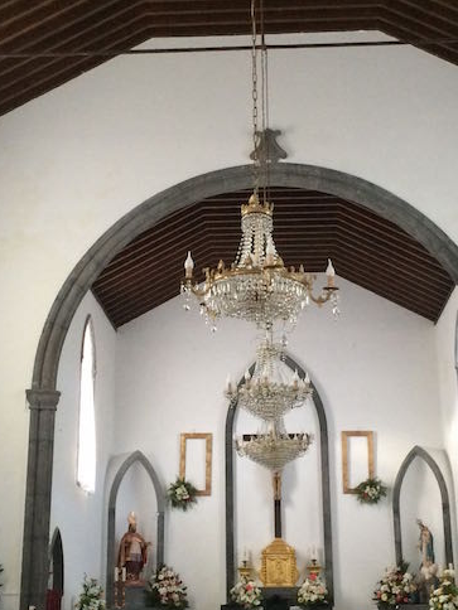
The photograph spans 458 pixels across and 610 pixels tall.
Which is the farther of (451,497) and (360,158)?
(451,497)

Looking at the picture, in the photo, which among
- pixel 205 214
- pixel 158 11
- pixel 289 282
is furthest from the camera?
pixel 205 214

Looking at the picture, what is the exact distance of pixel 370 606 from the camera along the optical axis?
56.3 feet

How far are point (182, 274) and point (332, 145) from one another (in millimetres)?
5659

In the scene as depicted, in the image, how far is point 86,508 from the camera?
16067mm

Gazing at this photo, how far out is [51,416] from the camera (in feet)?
38.7

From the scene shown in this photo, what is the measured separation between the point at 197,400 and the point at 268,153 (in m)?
6.77

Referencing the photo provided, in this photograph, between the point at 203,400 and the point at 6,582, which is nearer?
the point at 6,582

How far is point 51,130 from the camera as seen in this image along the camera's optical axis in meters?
12.7

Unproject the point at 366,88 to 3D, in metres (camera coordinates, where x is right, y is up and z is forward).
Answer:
(1.68, 2.64, 12.71)

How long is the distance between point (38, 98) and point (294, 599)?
8.92 meters

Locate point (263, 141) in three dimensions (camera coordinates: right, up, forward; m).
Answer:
(0.41, 1.96, 12.51)

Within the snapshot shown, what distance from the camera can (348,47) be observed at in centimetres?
1283

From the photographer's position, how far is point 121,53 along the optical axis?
41.1 feet

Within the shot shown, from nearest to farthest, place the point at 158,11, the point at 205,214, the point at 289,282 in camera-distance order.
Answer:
the point at 289,282 → the point at 158,11 → the point at 205,214

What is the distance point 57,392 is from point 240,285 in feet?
10.8

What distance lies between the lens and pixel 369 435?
17886 mm

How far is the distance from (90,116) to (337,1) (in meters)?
3.26

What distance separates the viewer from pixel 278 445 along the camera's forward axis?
15.0 meters

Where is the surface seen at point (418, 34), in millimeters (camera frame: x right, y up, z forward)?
(2246, 3211, 12373)

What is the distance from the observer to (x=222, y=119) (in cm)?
1269

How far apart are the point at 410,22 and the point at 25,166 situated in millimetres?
4866
